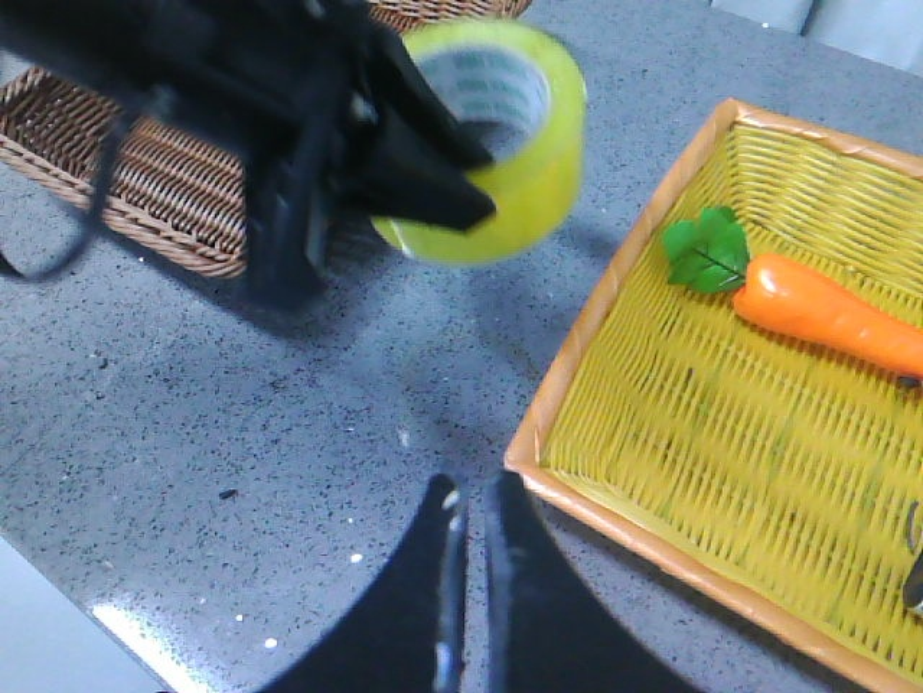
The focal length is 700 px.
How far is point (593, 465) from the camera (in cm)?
34.5
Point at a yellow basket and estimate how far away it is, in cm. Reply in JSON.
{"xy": [747, 458], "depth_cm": 36.9}
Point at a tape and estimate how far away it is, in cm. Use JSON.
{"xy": [498, 71], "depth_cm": 32.0}
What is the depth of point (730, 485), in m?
0.359
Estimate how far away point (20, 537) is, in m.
0.358
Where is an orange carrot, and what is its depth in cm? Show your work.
Position in the image: (786, 296)
Opposite edges: (825, 344), (846, 291)
Span in pixels = √((846 − 825)² + (344 − 291)²) = 57 px
Physical span ≈ 3.0 cm
Depth = focal length × physical span / span in pixels = 700 × 3.0 / 57 = 36.8 cm
